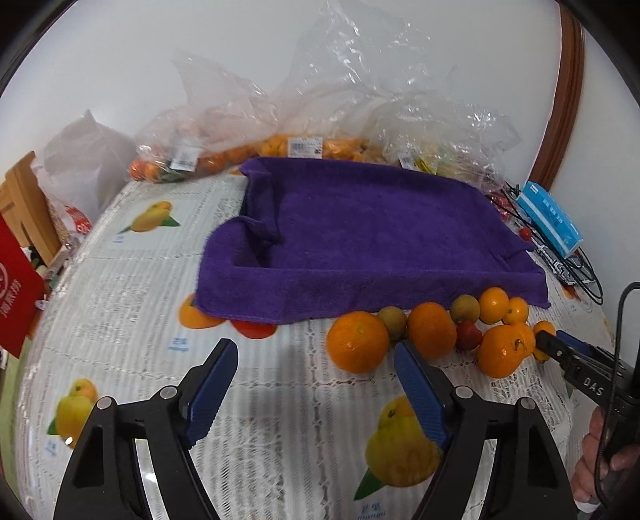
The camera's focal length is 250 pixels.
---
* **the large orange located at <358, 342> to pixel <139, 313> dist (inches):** 6.9
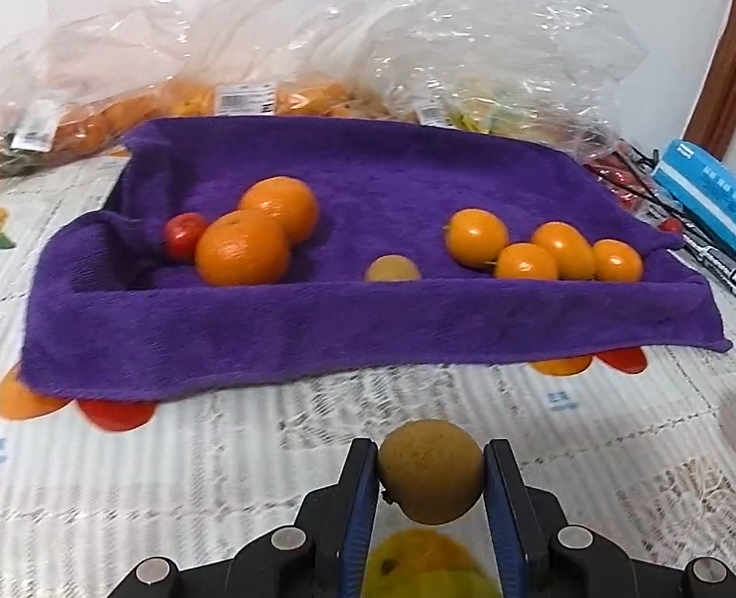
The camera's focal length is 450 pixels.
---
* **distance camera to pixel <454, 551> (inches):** 5.0
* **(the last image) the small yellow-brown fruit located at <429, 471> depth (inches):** 4.0
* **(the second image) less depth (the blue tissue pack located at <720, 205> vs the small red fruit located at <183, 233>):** small red fruit
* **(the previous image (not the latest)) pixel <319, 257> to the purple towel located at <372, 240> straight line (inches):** 2.5
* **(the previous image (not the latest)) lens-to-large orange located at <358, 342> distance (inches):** 5.6
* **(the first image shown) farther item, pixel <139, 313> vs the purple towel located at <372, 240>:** purple towel located at <372, 240>
